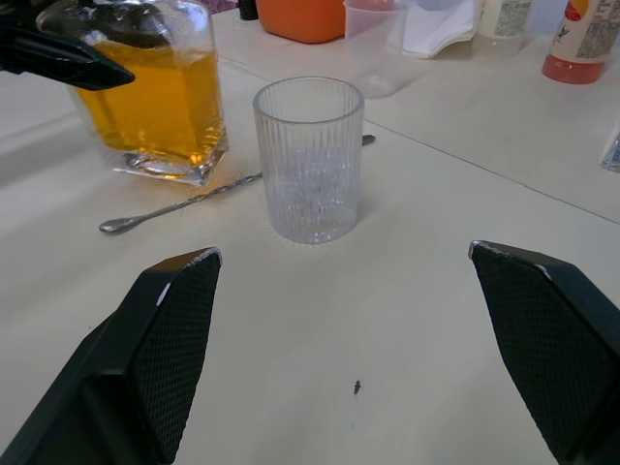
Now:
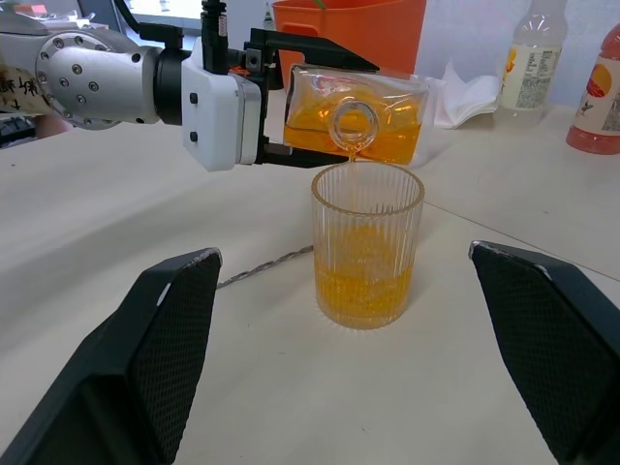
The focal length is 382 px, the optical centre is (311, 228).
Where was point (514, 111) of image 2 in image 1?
[493, 40]
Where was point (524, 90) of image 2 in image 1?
[503, 16]
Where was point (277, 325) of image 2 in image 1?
[231, 242]
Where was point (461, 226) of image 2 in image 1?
[422, 151]
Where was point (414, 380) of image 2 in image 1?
[357, 288]
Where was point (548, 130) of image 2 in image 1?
[526, 60]
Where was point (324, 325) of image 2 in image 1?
[276, 242]
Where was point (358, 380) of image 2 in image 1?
[304, 289]
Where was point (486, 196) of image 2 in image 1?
[452, 123]
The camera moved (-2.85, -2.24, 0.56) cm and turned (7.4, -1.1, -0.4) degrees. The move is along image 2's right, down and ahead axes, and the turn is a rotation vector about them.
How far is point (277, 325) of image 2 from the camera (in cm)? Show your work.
In image 1: (231, 242)
Lens distortion: small
Corrected for the turn = (231, 242) rotated by (-7.4, 1.1, 0.4) degrees = (237, 291)
Parallax in x = 237 - 277 = -40 px
Pixels from centre = 237 - 311 = -74 px
Depth = (focal length * move right - pixels from centre * move ahead) / parallax = (382 * (-2.85) - (-74) * 0.56) / (-40) = (-1088.7 - (-41.44)) / (-40) = -1047.26 / (-40) = 26.2 cm
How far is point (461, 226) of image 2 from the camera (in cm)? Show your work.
In image 1: (422, 151)
Lens distortion: small
Corrected for the turn = (422, 151) rotated by (-7.4, 1.1, 0.4) degrees = (428, 202)
Parallax in x = 428 - 461 = -33 px
Pixels from centre = 428 - 311 = 117 px
Depth = (focal length * move right - pixels from centre * move ahead) / parallax = (382 * (-2.85) - 117 * 0.56) / (-33) = (-1088.7 - 65.52) / (-33) = -1154.22 / (-33) = 35.0 cm
